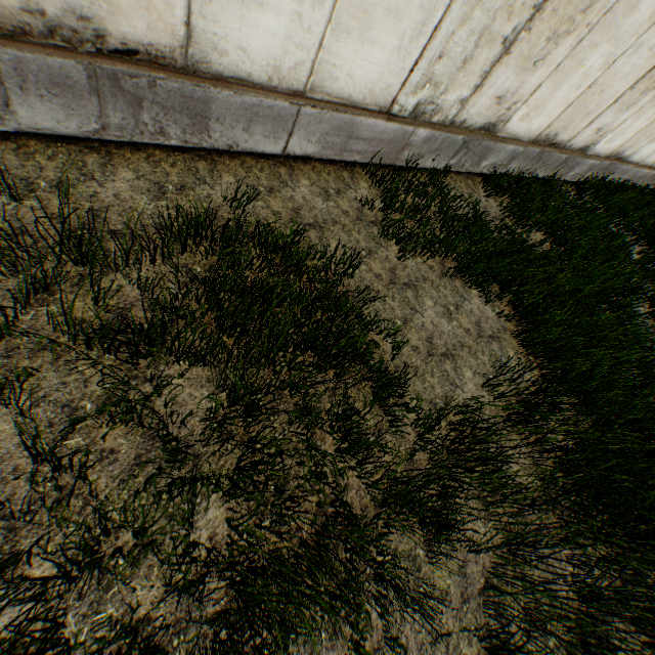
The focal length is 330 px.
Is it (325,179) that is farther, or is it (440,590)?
(325,179)

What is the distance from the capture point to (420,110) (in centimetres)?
429

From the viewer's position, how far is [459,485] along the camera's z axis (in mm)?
2947

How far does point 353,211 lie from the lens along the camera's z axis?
173 inches

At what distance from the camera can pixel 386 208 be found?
455 cm

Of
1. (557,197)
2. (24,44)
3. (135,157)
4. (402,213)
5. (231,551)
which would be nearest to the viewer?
(231,551)

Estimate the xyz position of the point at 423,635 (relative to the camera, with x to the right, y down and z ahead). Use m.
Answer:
(0.73, 2.35, 2.50)

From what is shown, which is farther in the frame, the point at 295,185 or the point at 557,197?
the point at 557,197

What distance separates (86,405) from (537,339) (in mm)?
5279

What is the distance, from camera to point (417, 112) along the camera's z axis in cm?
430

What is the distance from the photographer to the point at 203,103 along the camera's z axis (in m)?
3.10

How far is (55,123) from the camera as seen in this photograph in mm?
2764

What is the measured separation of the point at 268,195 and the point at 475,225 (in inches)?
140

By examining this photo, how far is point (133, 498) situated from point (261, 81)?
146 inches

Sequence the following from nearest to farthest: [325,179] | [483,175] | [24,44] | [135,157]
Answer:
[24,44], [135,157], [325,179], [483,175]

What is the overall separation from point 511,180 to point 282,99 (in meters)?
5.30

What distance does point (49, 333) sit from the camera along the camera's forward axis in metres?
2.33

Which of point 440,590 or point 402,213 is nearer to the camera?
point 440,590

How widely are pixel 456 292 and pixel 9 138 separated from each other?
501 cm

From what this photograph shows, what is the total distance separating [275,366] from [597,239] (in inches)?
326

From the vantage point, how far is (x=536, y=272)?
16.5 feet

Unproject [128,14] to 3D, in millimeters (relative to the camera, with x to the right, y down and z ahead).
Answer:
(-1442, -2266, 2373)

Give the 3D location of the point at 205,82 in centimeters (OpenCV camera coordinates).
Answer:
(-111, -222, 296)
